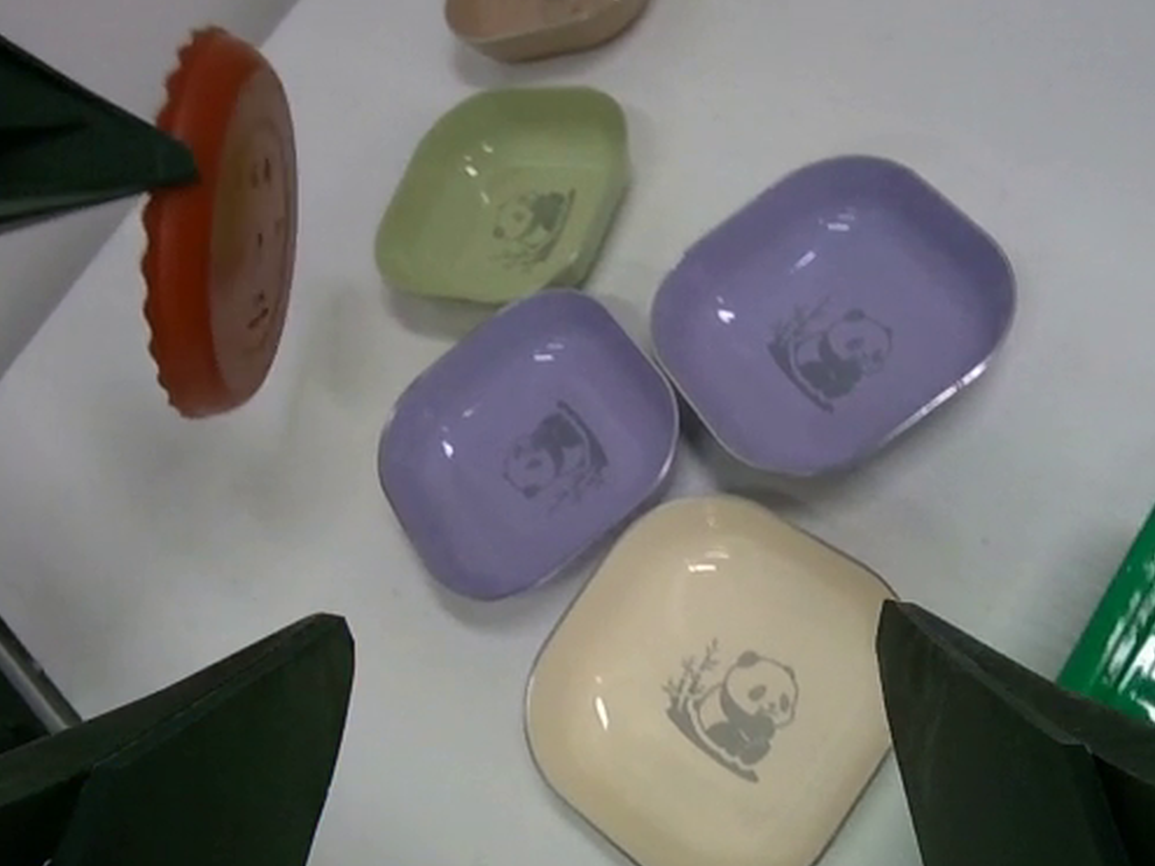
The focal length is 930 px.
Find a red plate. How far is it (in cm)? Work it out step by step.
Location: (218, 257)
Opposite edges: (211, 415), (229, 35)
Span in the image = sqrt((229 - 211)**2 + (415 - 35)**2) = 380 px
Actual span ~ 15.5 cm
Depth = focal length * actual span / span in the image = 930 * 15.5 / 380 = 37.9 cm
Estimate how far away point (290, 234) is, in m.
0.431
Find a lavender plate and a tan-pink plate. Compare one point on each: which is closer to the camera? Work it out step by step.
Lavender plate: at (845, 304), depth ~ 43.9 cm
Tan-pink plate: at (705, 713), depth ~ 39.2 cm
Compare the depths: 39.2 < 43.9
Closer to the camera: tan-pink plate
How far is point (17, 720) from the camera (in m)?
0.531
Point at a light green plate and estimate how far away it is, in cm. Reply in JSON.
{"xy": [509, 194], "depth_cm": 54.9}
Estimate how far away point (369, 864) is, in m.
0.424
